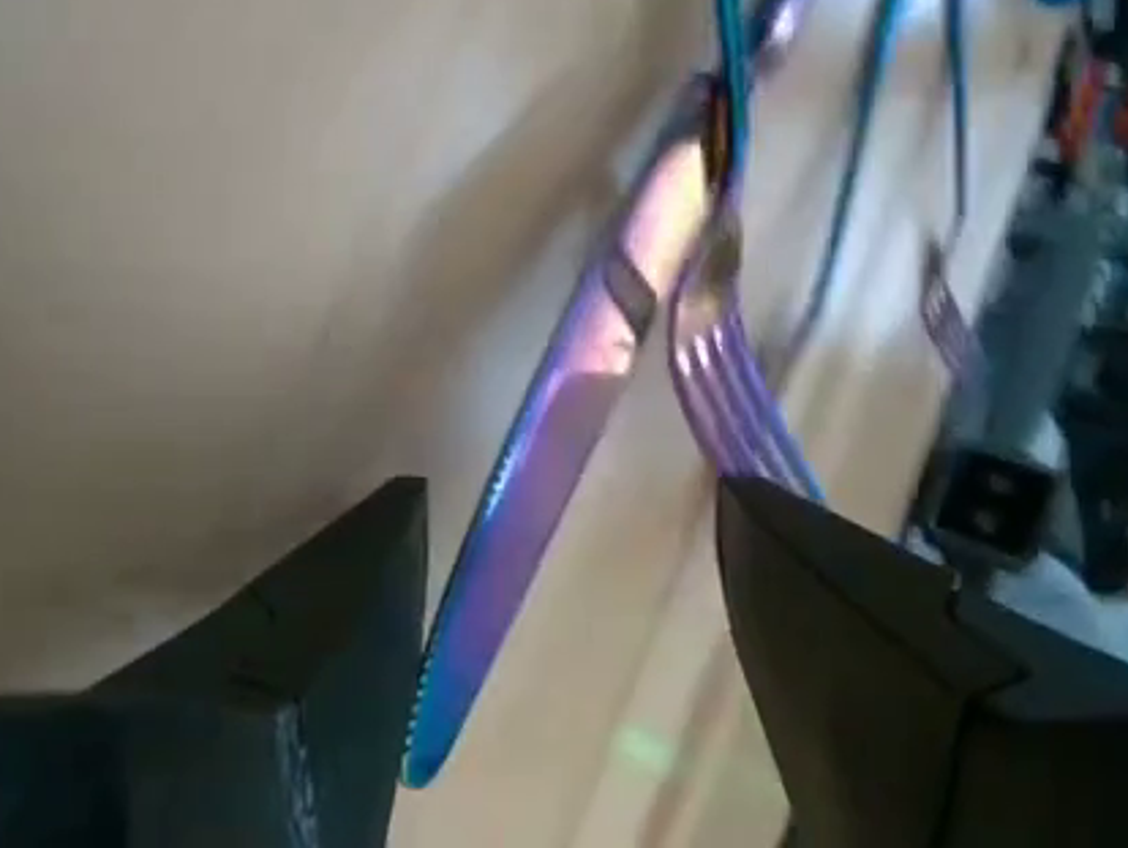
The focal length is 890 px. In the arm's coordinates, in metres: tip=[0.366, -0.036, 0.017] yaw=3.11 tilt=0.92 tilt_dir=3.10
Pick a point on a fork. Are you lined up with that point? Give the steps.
Fork: pixel (728, 385)
Spot straight below the gripper: (418, 465)
Error right in the image: about 0.078 m
Error up in the image: about -0.011 m (measured parallel to the ground, though from here the point appears above the landing spot)
Image right, in the arm's axes = (cos(yaw), sin(yaw)) = (cos(3.11), sin(3.11)) = (-1.000, 0.032)
Image up, in the arm's axes = (-sin(yaw), cos(yaw)) = (-0.032, -1.000)
Move = error right * image right + error up * image up = 0.078 * (-1.000, 0.032) + (-0.011) * (-0.032, -1.000) = (-0.078, 0.013) m
Goal = tip + move = (0.366, -0.036) + (-0.078, 0.013) = (0.288, -0.023) m
Distance to move = sqrt((-0.078)^2 + 0.013^2) = 0.079 m
Lined up (within 0.02 m)? 0.079 >= 0.02, so no
